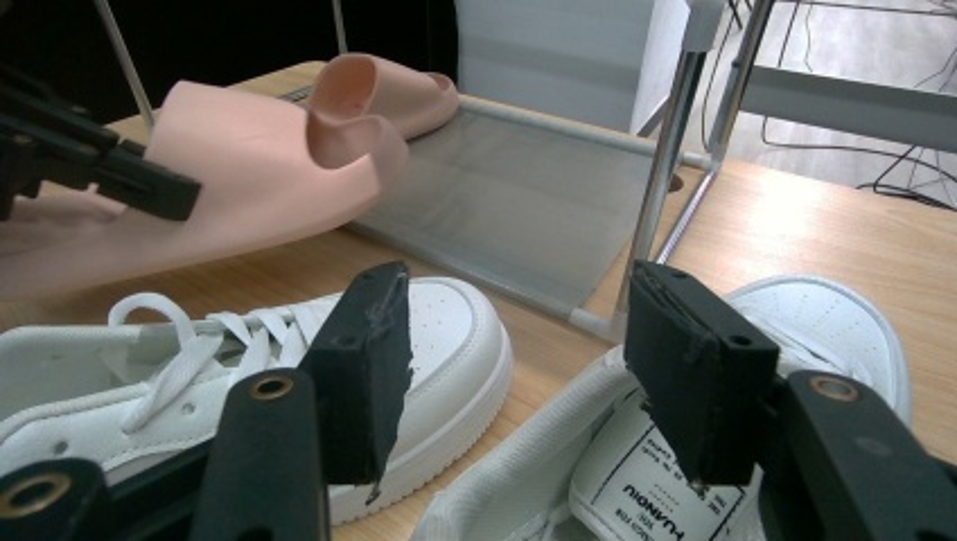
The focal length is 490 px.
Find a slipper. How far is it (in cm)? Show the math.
Location: (294, 167)
Endpoints: (174, 86), (211, 257)
Span in pixels = sqrt((211 - 174)^2 + (257 - 86)^2) = 175 px
True span: about 9.6 cm
Depth = focal length * true span / span in pixels = 490 * 9.6 / 175 = 26.9 cm
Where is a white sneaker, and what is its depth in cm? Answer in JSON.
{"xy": [68, 404], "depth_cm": 13.7}
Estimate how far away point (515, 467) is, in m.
0.148
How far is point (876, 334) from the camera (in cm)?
21.7
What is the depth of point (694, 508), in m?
0.157
